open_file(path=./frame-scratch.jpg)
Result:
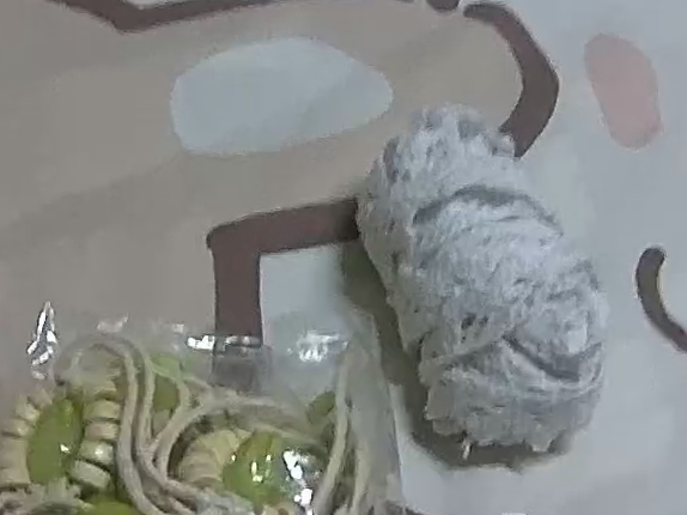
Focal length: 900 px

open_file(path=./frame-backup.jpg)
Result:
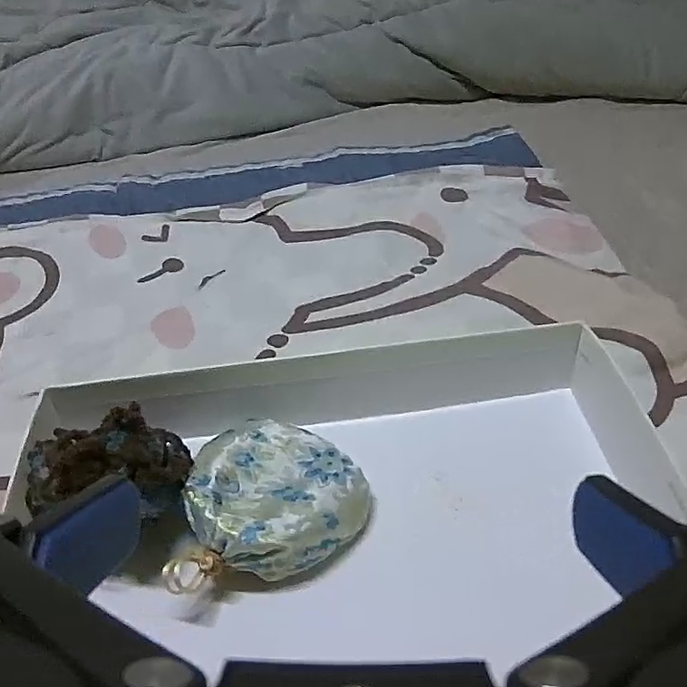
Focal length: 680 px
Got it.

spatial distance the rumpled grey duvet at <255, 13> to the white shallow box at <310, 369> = 54.9 centimeters
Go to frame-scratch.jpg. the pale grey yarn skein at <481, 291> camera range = 18.1 centimeters
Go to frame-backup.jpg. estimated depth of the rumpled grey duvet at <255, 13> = 74.4 centimeters
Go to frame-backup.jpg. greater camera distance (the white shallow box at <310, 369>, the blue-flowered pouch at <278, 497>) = the white shallow box
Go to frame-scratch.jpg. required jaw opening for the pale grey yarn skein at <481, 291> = 4.5 centimeters
